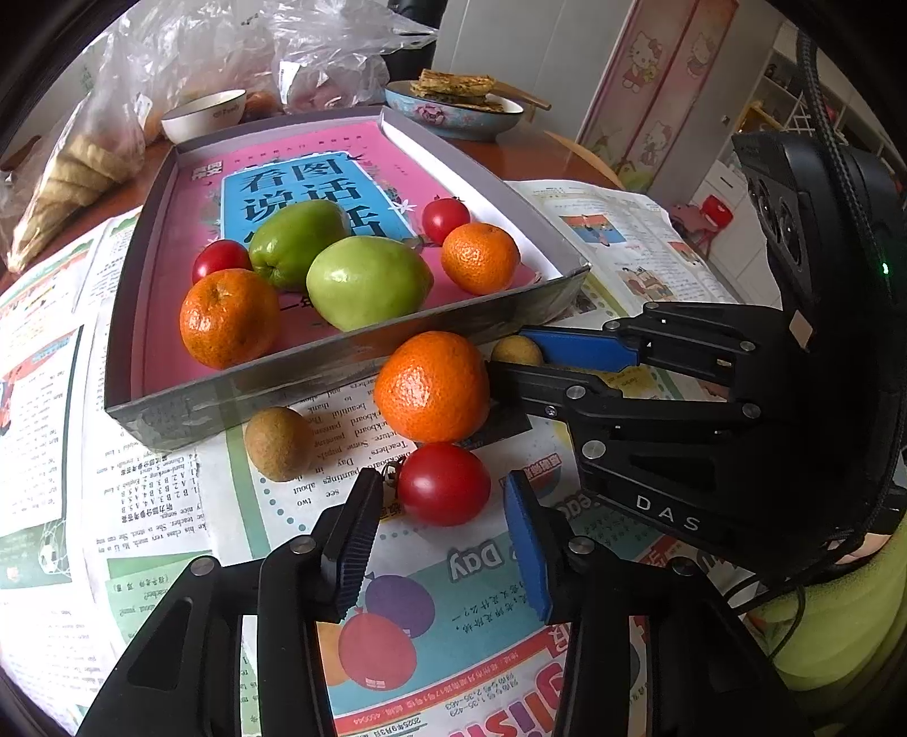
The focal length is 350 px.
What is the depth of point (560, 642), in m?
0.103
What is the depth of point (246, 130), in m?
0.228
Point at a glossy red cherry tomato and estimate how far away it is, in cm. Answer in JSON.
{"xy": [444, 484], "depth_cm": 10.8}
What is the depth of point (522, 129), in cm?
45.1
